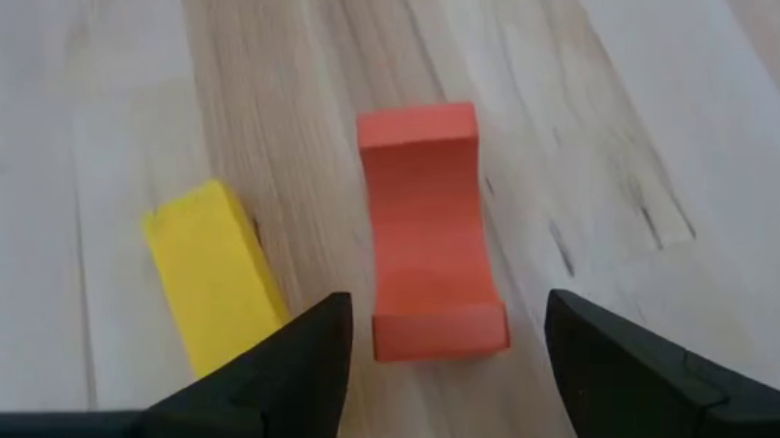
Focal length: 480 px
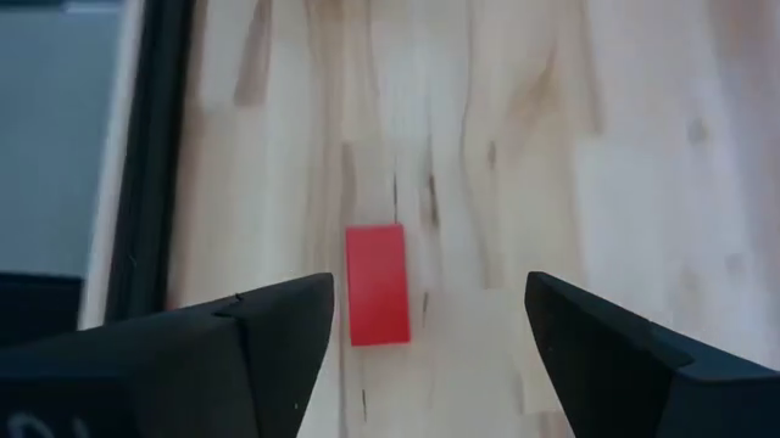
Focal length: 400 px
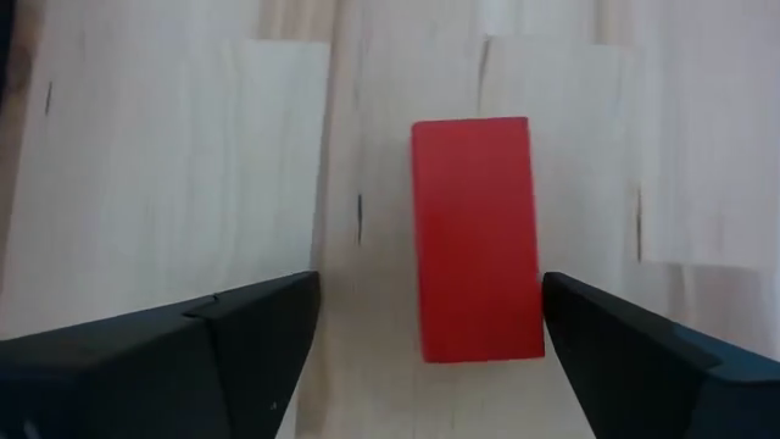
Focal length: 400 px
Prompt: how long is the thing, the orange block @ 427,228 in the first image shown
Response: 6.3 cm

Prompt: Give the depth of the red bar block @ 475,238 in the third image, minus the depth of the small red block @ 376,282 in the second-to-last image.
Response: -10.4 cm

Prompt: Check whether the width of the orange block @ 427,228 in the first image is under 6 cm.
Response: yes

